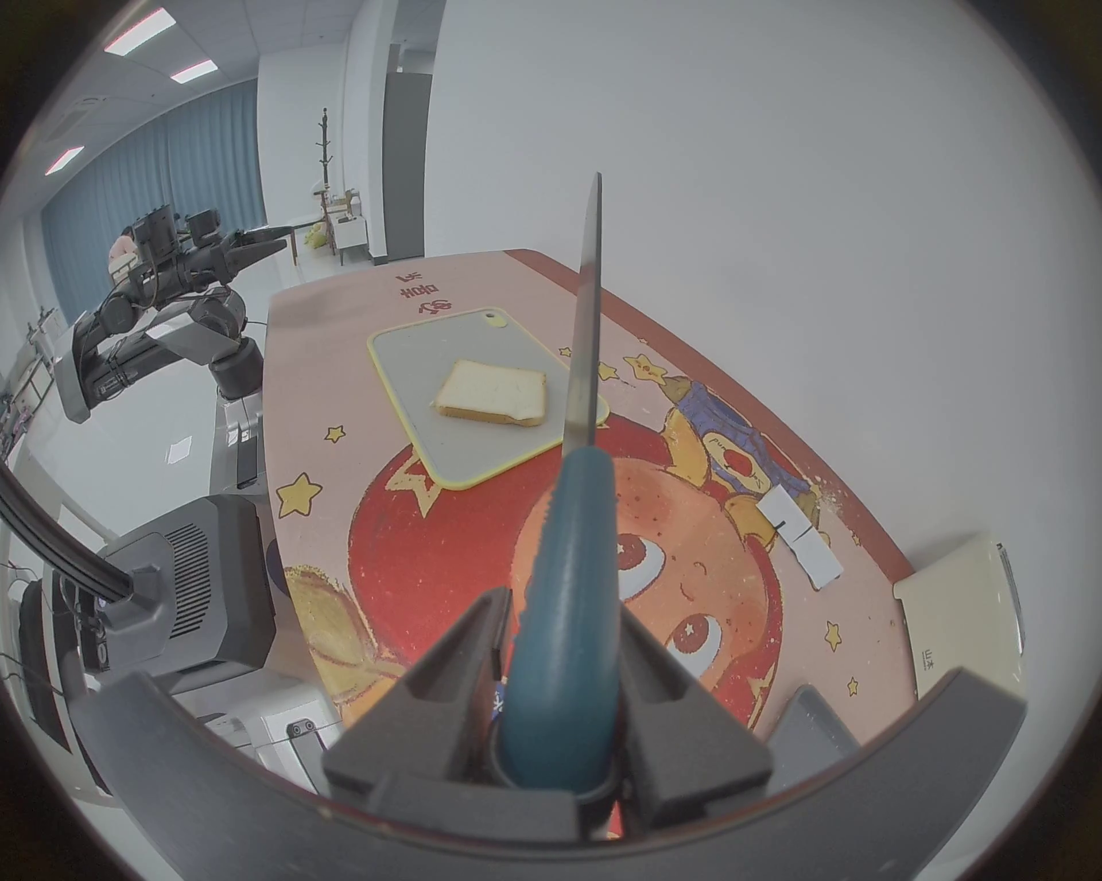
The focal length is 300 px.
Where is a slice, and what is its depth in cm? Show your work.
Pixel: (511, 396)
Endpoints: (442, 385), (546, 401)
Size in pixels = √((546 − 442)² + (401 − 385)²) = 105 px
Actual size ≈ 10.5 cm
Distance from the camera = focal length × actual size ÷ size in pixels = 300 × 10.5 ÷ 105 = 30.0 cm
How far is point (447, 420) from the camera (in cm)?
27.3
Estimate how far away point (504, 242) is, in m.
0.77
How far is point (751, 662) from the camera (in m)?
0.17
